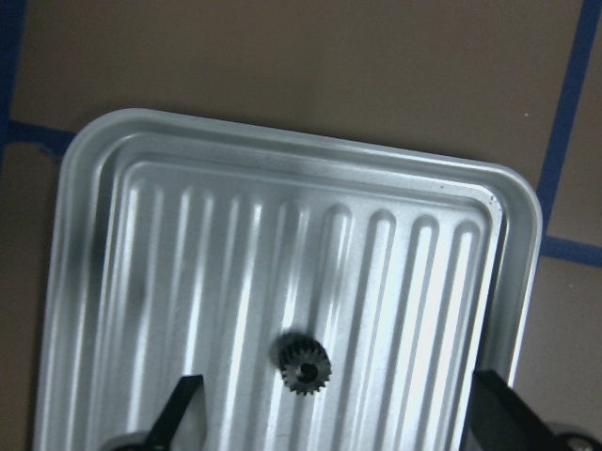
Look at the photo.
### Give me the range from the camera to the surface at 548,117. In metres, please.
0.202 metres

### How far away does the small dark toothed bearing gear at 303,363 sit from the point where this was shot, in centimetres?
18.5 centimetres

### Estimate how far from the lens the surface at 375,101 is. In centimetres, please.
19.0 centimetres

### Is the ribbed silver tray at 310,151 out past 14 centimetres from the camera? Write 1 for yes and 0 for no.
1

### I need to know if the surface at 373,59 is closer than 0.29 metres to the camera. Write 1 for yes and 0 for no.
1

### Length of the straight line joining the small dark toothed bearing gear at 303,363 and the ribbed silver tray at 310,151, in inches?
3.5 inches

